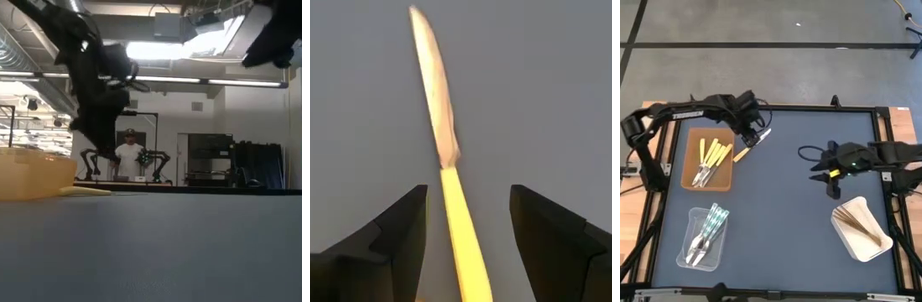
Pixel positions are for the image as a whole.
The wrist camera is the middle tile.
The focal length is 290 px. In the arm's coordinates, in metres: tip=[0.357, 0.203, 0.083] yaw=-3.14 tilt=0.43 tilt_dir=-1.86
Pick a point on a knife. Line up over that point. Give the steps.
Knife: pixel (445, 161)
Going straight down, the gripper lands at: (442, 183)
Error right in the picture ~ 0.002 m
Error up in the picture ~ 0.015 m
Picture right, in the arm's axes = (cos(yaw), sin(yaw)) = (cos(-3.14), sin(-3.14)) = (-1.000, -0.002)
Picture up, in the arm's axes = (-sin(yaw), cos(yaw)) = (0.002, -1.000)
Move = error right * picture right + error up * picture up = 0.002 * (-1.000, -0.002) + 0.015 * (0.002, -1.000) = (-0.002, -0.015) m
Goal = tip + move = (0.357, 0.203) + (-0.002, -0.015) = (0.355, 0.188) m
Length of the move = sqrt((-0.002)**2 + (-0.015)**2) = 0.015 m
Lined up already (within 0.02 m)? 0.015 < 0.02, so yes
